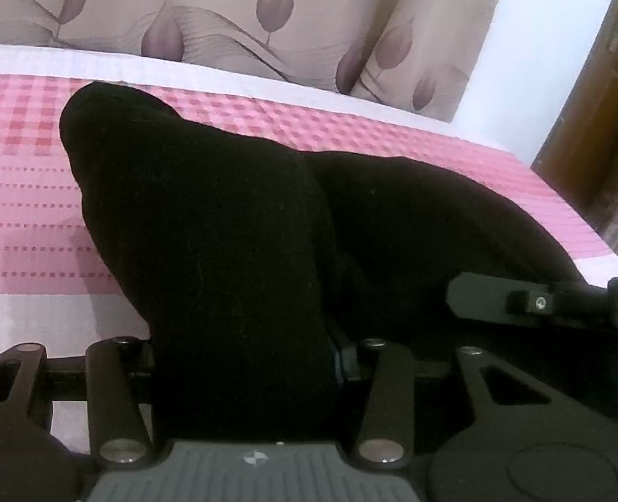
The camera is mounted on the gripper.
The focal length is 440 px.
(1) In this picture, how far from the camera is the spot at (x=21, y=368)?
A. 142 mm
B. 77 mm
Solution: B.
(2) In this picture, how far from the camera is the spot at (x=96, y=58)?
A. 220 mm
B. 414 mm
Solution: B.
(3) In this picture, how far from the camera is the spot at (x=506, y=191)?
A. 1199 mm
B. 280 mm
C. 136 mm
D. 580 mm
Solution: D.
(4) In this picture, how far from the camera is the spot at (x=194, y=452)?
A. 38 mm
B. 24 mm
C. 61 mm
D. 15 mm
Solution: C.
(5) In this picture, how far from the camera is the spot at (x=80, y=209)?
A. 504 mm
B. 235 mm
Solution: B.
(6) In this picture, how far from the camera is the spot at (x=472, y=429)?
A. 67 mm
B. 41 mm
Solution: A.
